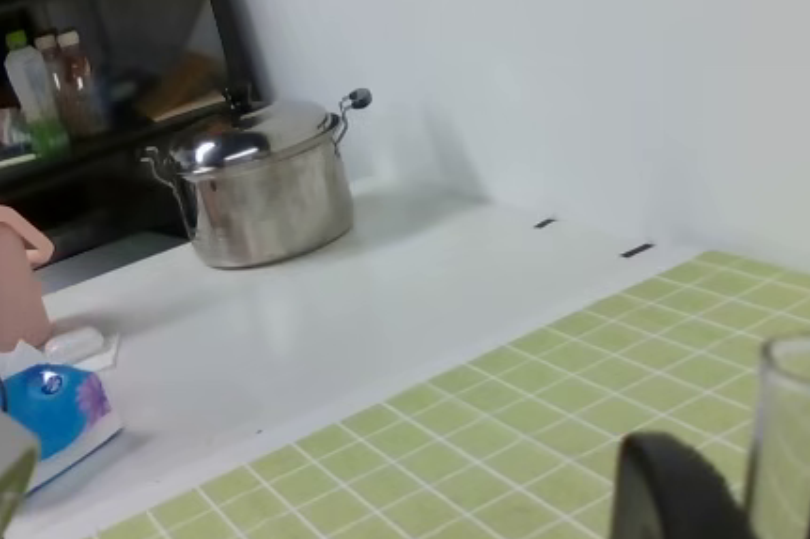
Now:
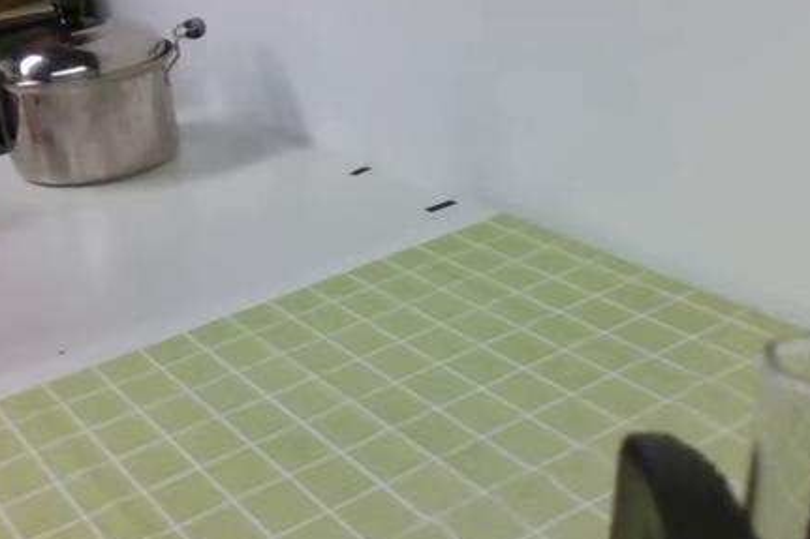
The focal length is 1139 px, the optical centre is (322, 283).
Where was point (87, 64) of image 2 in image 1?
[258, 145]
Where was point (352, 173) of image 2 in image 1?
[536, 227]
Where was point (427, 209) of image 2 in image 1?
[623, 254]
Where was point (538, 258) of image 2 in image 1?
[757, 293]
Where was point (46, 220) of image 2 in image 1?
[231, 302]
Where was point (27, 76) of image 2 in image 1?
[201, 163]
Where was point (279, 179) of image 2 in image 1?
[460, 239]
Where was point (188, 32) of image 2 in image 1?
[354, 103]
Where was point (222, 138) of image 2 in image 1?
[397, 205]
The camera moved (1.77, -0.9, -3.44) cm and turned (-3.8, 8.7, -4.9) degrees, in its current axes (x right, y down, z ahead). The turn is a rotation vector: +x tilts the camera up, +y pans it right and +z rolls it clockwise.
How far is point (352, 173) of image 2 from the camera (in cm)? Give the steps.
In image 1: (536, 227)
Lens distortion: small
Without the rotation = (536, 227) rotated by (3.8, -8.7, 4.9) degrees = (369, 163)
Shift in x = 369 − 352 = 17 px
Pixels from centre = 369 − 322 = 47 px
Depth = (focal length × move right − pixels from centre × move ahead) ÷ shift = (1139 × 1.77 − 47 × (-3.44)) ÷ 17 = (2016.03 − (-161.68)) ÷ 17 = 2177.71 ÷ 17 = 128.1 cm
